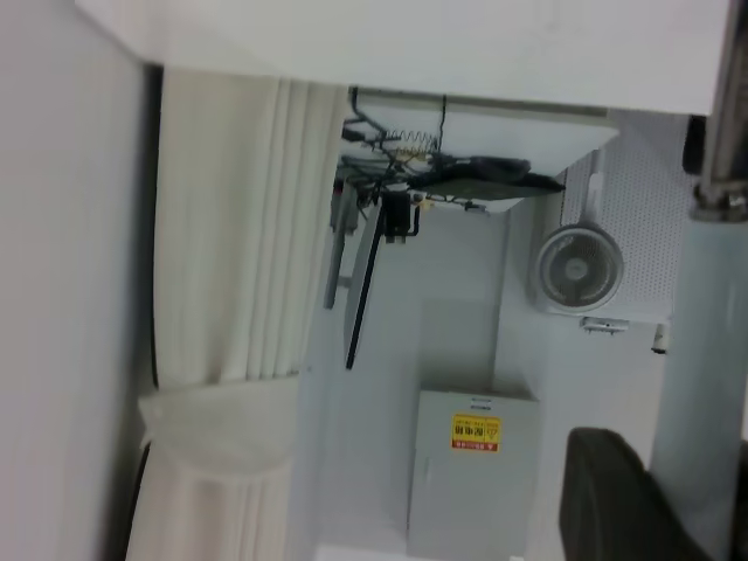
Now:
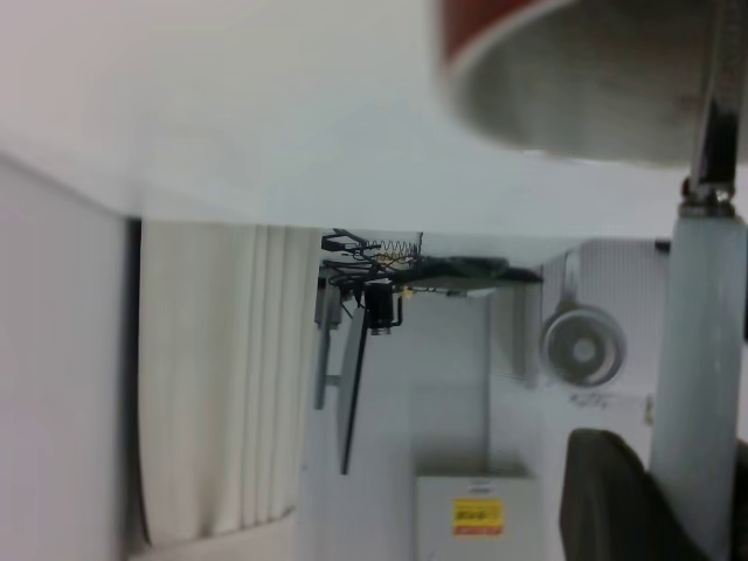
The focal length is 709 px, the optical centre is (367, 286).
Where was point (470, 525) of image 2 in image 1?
[467, 440]
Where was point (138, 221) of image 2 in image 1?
[160, 68]
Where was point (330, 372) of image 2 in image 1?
[342, 274]
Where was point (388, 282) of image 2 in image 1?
[406, 187]
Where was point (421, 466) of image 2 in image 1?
[426, 381]
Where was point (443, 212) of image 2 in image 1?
[468, 61]
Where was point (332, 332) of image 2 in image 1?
[347, 237]
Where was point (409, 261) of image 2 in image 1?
[429, 159]
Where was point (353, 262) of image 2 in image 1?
[372, 158]
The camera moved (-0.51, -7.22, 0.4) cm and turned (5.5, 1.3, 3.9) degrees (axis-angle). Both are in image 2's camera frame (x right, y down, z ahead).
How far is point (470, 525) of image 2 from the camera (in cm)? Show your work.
Match in image 1: (467, 440)
Lens distortion: small
Corrected for the turn = (467, 440) rotated by (-5.5, -1.3, -3.9) degrees = (466, 505)
Shift in y = 505 - 525 = -20 px
Pixels from centre = 505 - 286 = 219 px
Depth = (focal length × move down - pixels from centre × move ahead) / shift = (709 × (-7.22) - 219 × 0.4) / (-20) = (-5118.98 - 87.6) / (-20) = -5206.58 / (-20) = 260.3 cm
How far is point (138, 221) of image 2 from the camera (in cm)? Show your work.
Match in image 1: (160, 68)
Lens distortion: small
Corrected for the turn = (160, 68) rotated by (-5.5, -1.3, -3.9) degrees = (136, 154)
Shift in y = 154 - 221 = -67 px
Pixels from centre = 154 - 286 = -132 px
Depth = (focal length × move down - pixels from centre × move ahead) / shift = (709 × (-7.22) - (-132) × 0.4) / (-67) = (-5118.98 - (-52.8)) / (-67) = -5066.18 / (-67) = 75.6 cm
